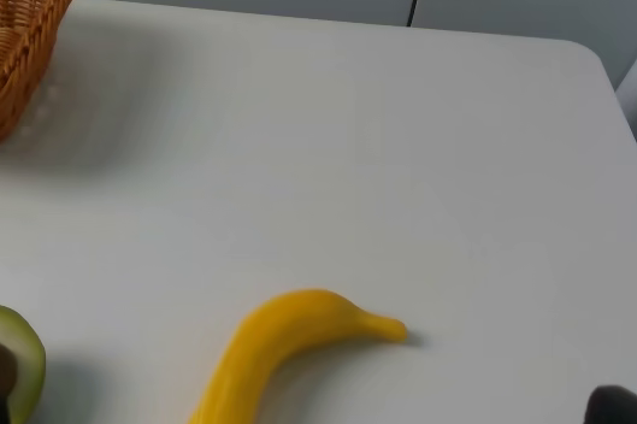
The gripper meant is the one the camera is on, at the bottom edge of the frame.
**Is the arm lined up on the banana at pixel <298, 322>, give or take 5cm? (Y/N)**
N

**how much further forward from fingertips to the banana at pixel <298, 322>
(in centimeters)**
roughly 25.5cm

